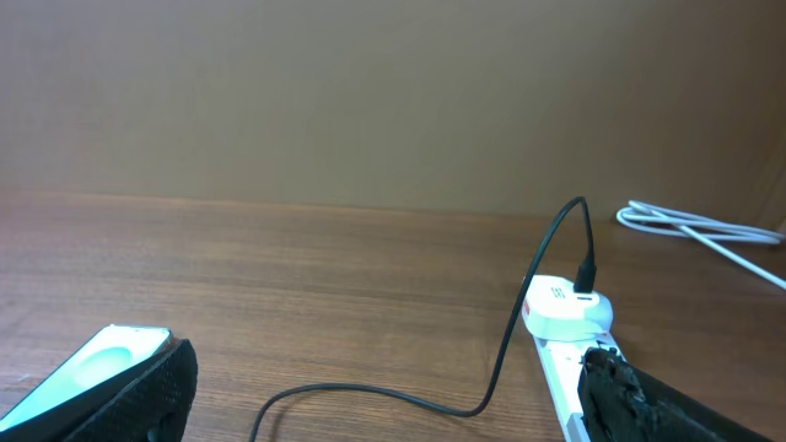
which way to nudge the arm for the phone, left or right left
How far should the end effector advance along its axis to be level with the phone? 0.196 m
